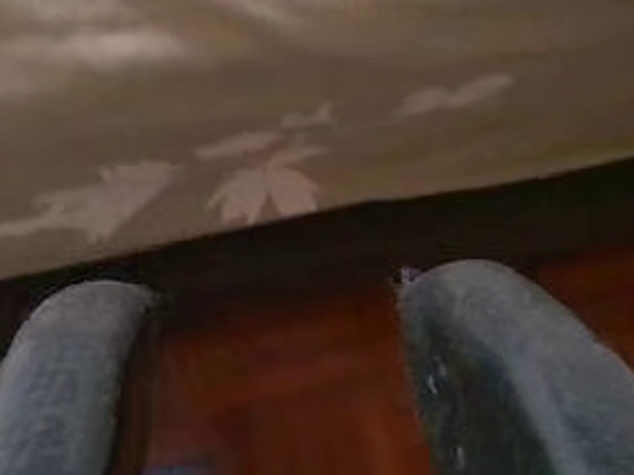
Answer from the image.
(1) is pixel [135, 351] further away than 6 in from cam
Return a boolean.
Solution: false
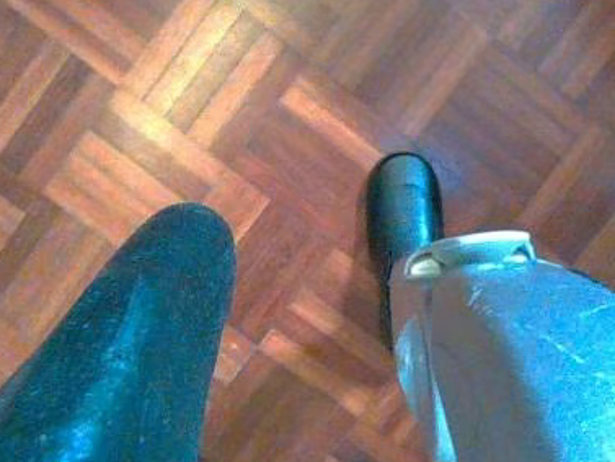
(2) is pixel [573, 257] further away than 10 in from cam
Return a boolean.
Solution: true
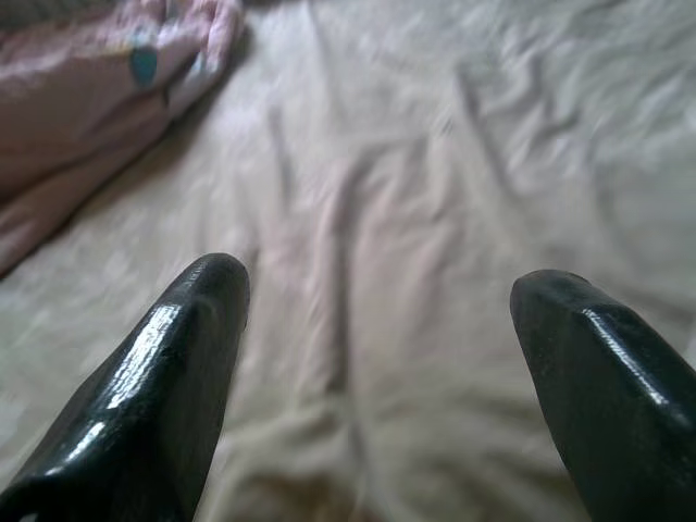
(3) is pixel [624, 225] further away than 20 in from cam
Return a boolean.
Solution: false
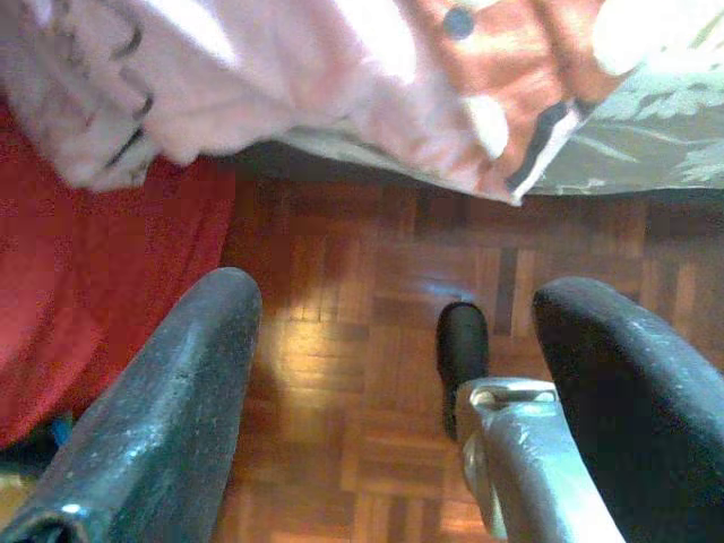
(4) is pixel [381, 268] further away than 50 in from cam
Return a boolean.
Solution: false
